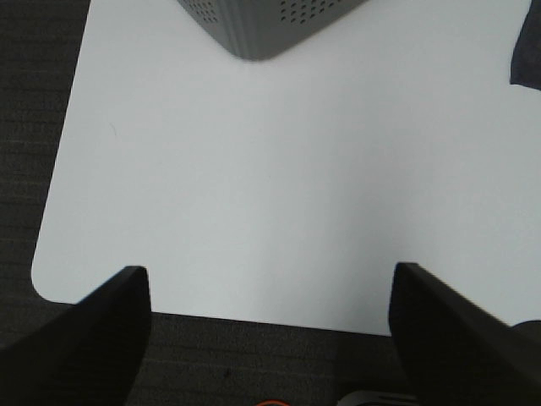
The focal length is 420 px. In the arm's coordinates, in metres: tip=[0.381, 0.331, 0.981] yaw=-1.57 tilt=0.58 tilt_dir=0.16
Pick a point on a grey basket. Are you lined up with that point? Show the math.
Grey basket: at (252, 29)
Spot straight below the gripper: (290, 279)
Offset right in the picture ≈ -0.032 m
Offset up in the picture ≈ 0.210 m
Picture right, in the arm's axes = (cos(yaw), sin(yaw)) = (cos(-1.57), sin(-1.57)) = (0.001, -1.000)
Picture up, in the arm's axes = (-sin(yaw), cos(yaw)) = (1.000, 0.001)
Move = offset right × picture right + offset up × picture up = -0.032 × (0.001, -1.000) + 0.210 × (1.000, 0.001) = (0.210, 0.032) m
Goal = tip + move = (0.381, 0.331) + (0.210, 0.032) = (0.591, 0.363) m
Length of the move = √(0.210² + 0.032²) = 0.212 m
Lined up (within 0.02 m)? 0.212 ≥ 0.02, so no
